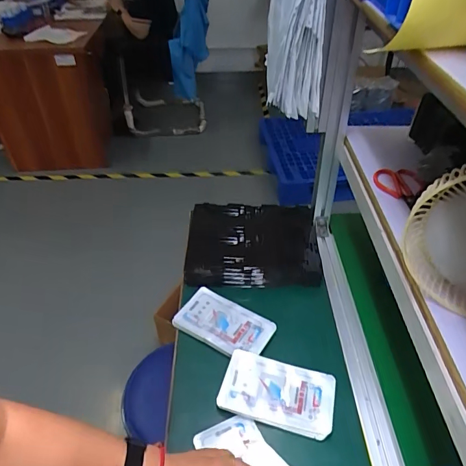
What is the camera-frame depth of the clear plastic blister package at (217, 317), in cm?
73.4
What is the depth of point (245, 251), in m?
0.851
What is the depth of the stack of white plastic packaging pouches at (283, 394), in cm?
63.6
